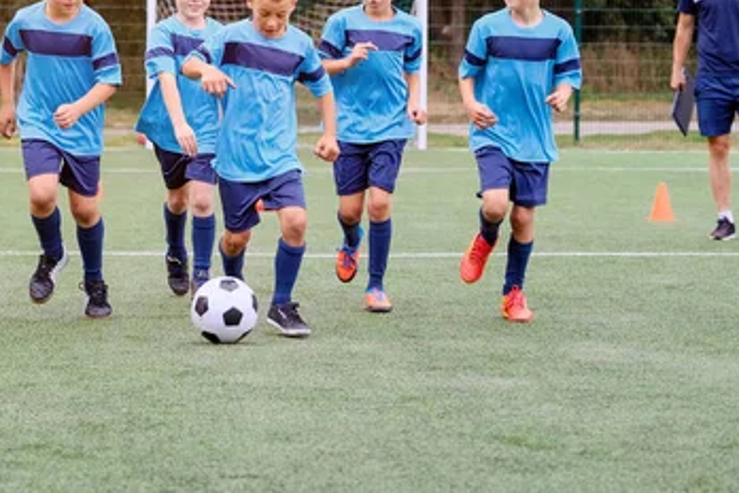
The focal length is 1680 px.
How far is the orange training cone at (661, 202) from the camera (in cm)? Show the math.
Edge pixels: (662, 182), (662, 222)
True span ≈ 27.0 cm
Apparent span = 222 - 182 = 40 px
Distance from the camera = focal length · true span / apparent span = 1680 · 27.0 / 40 = 1134.0 cm
